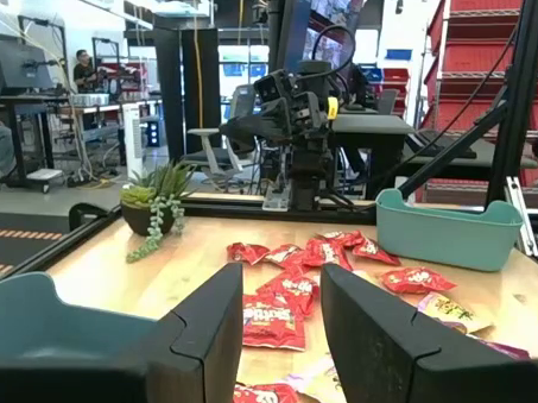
the candy at pixel (411,279) or the red packet at pixel (273,323) closer to fingers
1) the candy
2) the red packet
2) the red packet
